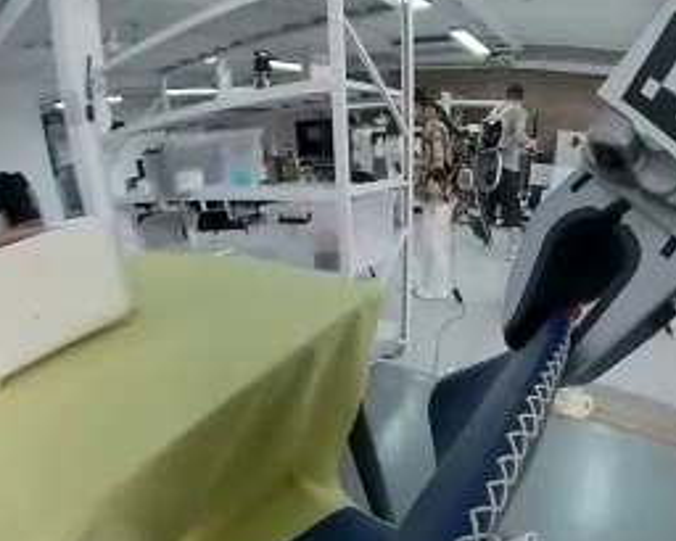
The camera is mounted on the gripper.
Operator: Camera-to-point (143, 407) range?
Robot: 0.3 m
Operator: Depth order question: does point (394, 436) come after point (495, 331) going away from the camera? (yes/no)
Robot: no
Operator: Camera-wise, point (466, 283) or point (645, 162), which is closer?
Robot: point (645, 162)
